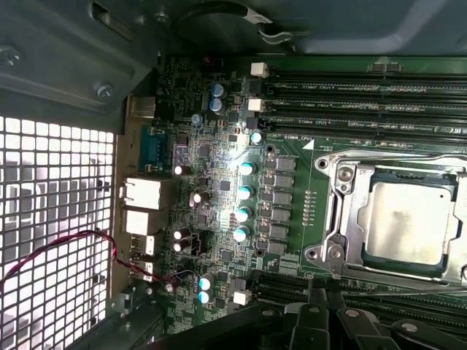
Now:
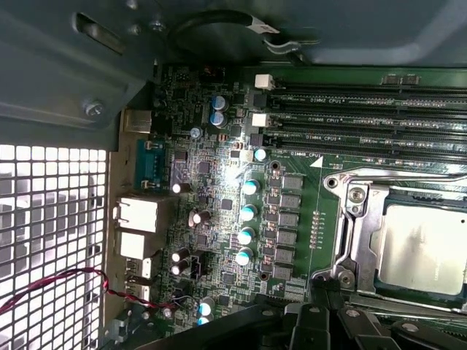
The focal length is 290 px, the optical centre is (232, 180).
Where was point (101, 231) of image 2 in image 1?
[109, 208]
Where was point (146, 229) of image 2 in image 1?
[150, 206]
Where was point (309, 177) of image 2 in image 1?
[302, 159]
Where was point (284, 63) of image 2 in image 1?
[278, 54]
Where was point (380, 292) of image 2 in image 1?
[367, 264]
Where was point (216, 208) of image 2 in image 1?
[215, 189]
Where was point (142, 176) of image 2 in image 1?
[146, 160]
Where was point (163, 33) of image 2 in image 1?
[166, 23]
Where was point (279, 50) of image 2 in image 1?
[273, 40]
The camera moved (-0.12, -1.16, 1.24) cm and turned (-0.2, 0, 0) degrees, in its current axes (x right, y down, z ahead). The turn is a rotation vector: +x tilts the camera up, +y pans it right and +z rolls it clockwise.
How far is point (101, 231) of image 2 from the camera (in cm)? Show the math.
Same point in image 1: (109, 208)
Lens distortion: small
Corrected for the turn = (109, 208) rotated by (0.2, 0, 0) degrees = (109, 207)
Disparity in y = 207 - 231 = -24 px
Pixels from centre = 207 - 180 = 27 px
Depth = (focal length · move down - pixels from centre · move ahead) / disparity = (290 · (-1.16) - 27 · 1.24) / (-24) = (-336.4 - 33.48) / (-24) = -369.88 / (-24) = 15.4 cm
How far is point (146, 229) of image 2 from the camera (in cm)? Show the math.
Same point in image 1: (150, 206)
Lens distortion: small
Corrected for the turn = (150, 206) rotated by (0.2, 0, 0) degrees = (150, 205)
Disparity in y = 205 - 229 = -24 px
Pixels from centre = 205 - 180 = 25 px
Depth = (focal length · move down - pixels from centre · move ahead) / disparity = (290 · (-1.16) - 25 · 1.24) / (-24) = (-336.4 - 31) / (-24) = -367.4 / (-24) = 15.3 cm
